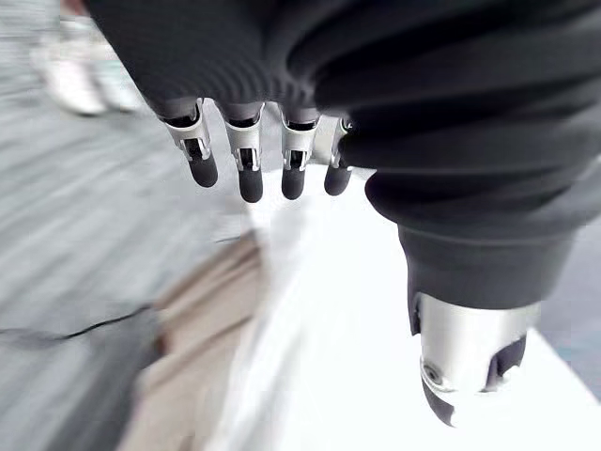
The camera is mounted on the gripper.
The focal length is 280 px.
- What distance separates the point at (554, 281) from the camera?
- Around 66 millimeters.
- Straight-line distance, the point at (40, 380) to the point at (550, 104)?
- It's about 714 millimeters.
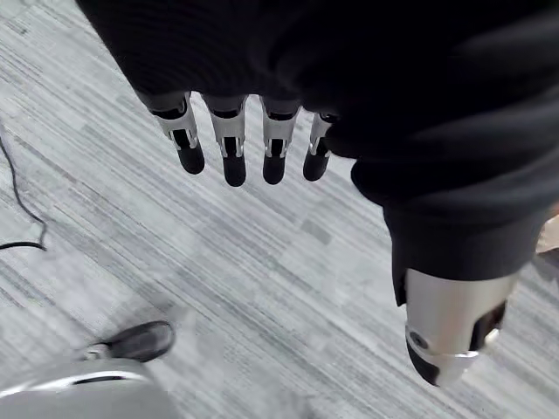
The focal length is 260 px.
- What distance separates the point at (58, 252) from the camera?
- Around 519 millimeters.
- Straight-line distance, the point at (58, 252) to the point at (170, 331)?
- It's about 274 millimeters.
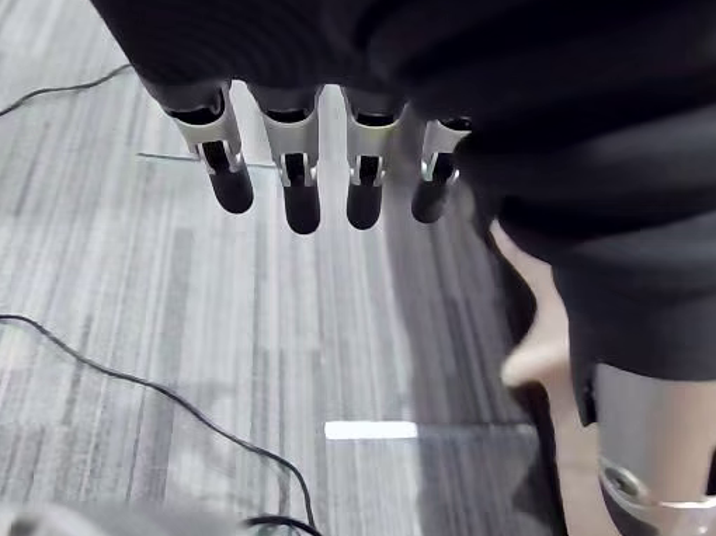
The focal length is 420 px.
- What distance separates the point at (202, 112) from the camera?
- Around 115 millimeters.
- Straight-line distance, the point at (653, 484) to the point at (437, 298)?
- It's about 604 millimeters.
